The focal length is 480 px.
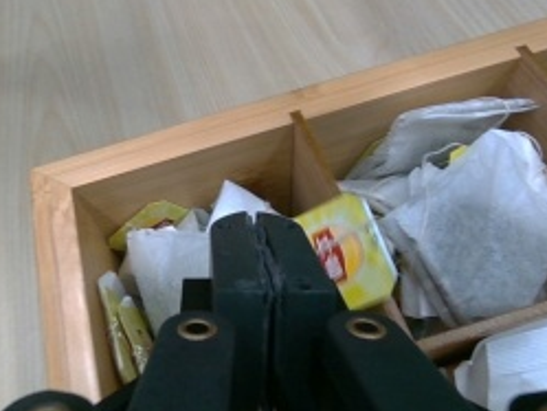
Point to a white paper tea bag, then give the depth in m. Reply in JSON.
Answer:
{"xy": [170, 258], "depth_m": 0.122}

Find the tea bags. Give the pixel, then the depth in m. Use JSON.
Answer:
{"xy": [471, 205], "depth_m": 0.125}

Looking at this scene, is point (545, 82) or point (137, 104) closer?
point (545, 82)

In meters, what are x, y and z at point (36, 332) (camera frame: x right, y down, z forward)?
(-0.097, 0.052, 0.183)

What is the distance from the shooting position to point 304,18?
27.3cm

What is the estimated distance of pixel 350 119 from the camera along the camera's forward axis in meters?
0.146

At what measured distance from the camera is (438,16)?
0.271 metres

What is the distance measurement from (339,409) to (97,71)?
0.239 metres

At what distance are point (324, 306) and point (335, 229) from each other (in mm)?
42

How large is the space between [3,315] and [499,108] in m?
0.196

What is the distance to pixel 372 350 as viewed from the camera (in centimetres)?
6.8

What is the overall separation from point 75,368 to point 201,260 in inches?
1.51

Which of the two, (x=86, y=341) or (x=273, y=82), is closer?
(x=86, y=341)

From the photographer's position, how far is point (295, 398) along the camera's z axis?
0.266 feet

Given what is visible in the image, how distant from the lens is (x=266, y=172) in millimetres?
153

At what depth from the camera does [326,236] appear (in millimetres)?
120

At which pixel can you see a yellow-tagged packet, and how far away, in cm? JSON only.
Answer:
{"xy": [343, 245], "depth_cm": 11.8}

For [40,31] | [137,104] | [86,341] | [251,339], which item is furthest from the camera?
[40,31]

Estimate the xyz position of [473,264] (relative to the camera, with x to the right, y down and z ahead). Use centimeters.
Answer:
(4.7, 1.4, 12.0)

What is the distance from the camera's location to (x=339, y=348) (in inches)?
2.69
